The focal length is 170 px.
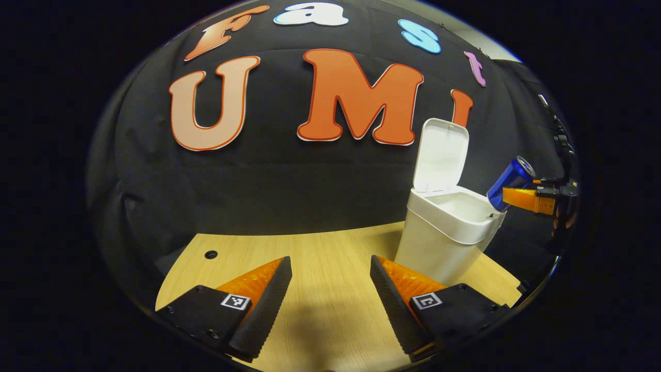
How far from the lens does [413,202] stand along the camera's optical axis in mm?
321

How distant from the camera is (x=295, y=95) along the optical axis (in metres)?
0.351

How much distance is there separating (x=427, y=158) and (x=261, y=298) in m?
0.426

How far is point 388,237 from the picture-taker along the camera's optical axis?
583 mm

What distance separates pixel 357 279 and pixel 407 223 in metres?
0.226

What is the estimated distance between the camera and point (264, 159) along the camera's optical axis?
1.372 feet

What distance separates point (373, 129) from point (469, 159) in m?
0.557

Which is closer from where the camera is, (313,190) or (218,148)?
(218,148)

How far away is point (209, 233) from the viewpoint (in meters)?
0.486

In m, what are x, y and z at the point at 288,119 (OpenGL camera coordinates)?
(-0.107, 0.205, -0.381)

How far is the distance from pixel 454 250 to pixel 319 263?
372 mm

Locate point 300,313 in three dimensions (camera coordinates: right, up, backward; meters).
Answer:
(-0.069, -0.329, -0.279)

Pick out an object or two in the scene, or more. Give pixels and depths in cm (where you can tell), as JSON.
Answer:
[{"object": "wooden desk", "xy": [320, 258], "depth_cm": 47.5}, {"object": "white bin", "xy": [449, 232], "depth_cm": 23.0}, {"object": "blue can", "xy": [510, 177]}]

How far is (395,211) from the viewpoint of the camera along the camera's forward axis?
614mm

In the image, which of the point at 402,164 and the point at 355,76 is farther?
the point at 402,164

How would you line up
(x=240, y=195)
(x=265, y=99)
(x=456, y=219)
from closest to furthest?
(x=456, y=219) → (x=265, y=99) → (x=240, y=195)

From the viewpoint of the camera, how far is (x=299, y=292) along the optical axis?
343 millimetres

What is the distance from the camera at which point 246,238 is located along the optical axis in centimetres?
52.3
